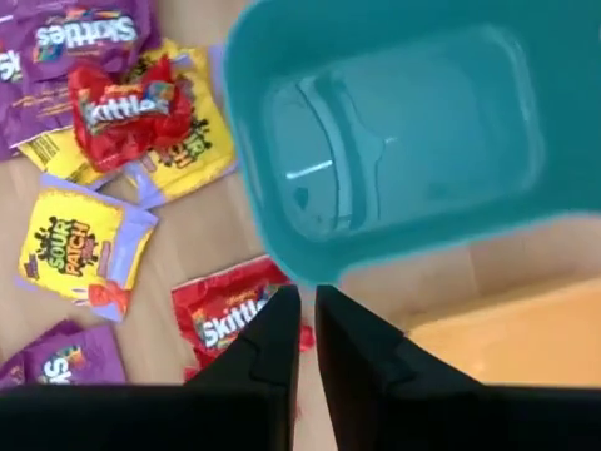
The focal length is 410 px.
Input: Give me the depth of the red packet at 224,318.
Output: Somewhere near 25 cm.
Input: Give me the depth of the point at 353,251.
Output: Somewhere near 25 cm.
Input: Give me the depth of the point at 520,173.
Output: Somewhere near 28 cm.
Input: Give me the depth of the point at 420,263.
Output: Somewhere near 28 cm.
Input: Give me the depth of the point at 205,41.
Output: Somewhere near 26 cm.
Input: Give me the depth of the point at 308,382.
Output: Somewhere near 28 cm.
